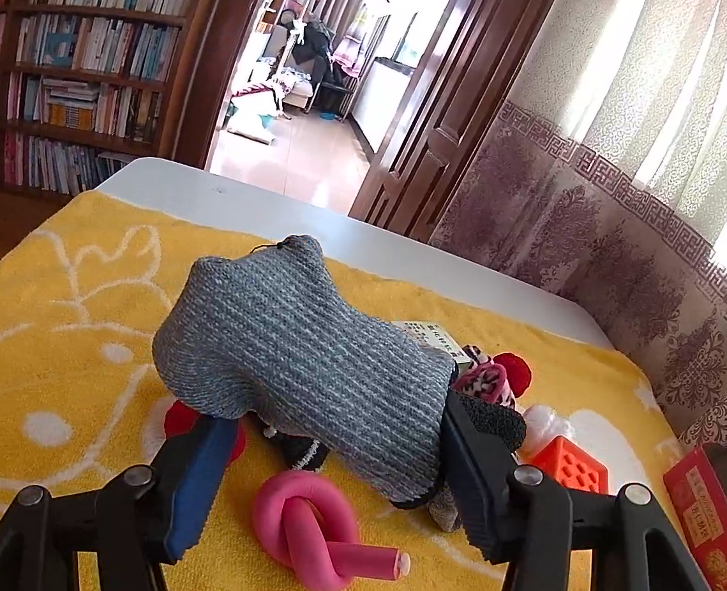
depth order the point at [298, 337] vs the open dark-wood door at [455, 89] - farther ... the open dark-wood door at [455, 89]
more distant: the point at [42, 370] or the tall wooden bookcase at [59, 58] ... the tall wooden bookcase at [59, 58]
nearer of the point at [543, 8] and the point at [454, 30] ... the point at [543, 8]
